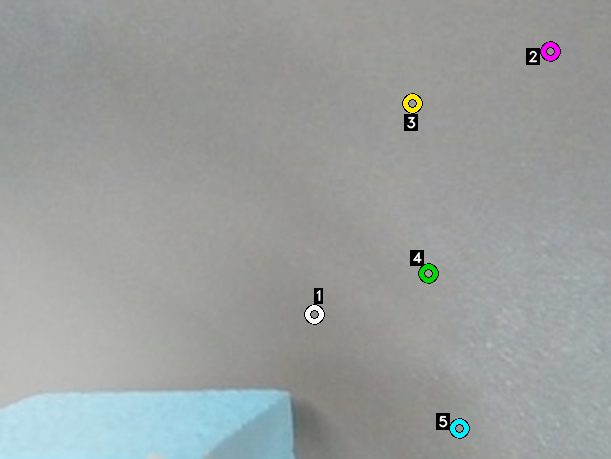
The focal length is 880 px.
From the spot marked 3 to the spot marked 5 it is seven centimetres.
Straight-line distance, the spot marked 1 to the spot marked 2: eight centimetres.
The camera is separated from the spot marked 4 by nineteen centimetres.
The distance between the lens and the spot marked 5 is twenty centimetres.
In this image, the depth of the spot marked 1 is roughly twenty centimetres.
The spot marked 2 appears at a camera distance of nineteen centimetres.
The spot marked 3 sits nineteen centimetres from the camera.
